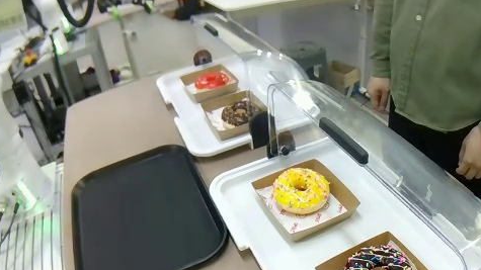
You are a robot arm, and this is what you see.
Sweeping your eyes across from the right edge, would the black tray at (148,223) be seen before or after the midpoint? after
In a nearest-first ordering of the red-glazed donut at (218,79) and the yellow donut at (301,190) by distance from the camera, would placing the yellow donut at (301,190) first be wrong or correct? correct
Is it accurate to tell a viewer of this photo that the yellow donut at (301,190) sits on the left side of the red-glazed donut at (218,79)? no
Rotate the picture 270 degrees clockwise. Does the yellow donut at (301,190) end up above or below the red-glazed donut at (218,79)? above
